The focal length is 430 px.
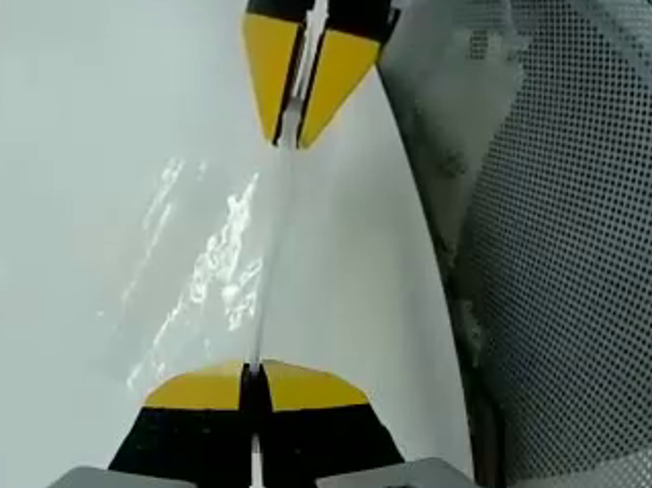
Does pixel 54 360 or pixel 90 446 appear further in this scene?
pixel 54 360

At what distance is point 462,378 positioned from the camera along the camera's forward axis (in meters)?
0.250

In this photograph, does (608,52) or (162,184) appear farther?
(162,184)

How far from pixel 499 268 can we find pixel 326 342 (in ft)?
0.384

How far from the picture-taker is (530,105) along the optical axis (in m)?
0.229

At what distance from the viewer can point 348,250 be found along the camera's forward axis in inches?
11.09

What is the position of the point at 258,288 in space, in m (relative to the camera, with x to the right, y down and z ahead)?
(-0.042, 0.029, 0.274)

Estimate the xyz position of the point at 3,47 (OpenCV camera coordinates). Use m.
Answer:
(-0.437, -0.254, 0.423)

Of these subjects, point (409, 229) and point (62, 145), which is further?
point (62, 145)

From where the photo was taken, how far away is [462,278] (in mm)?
283

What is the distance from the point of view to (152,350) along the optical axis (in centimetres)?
26.0

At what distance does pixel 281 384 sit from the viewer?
101mm

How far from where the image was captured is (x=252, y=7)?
15.1 cm

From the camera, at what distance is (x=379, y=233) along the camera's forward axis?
11.18 inches

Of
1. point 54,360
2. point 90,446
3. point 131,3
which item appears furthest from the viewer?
point 131,3

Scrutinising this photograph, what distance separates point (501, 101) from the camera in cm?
24.8

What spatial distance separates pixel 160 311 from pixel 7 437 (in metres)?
0.161

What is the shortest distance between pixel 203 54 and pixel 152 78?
5.5 cm

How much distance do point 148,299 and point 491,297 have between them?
0.225 metres

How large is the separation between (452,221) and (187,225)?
18.7 centimetres

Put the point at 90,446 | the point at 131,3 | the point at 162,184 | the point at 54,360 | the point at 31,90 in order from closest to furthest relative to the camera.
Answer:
the point at 90,446 < the point at 54,360 < the point at 162,184 < the point at 31,90 < the point at 131,3

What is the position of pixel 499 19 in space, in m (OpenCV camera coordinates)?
(0.117, -0.134, 0.233)

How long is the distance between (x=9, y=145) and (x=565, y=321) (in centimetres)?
49.0
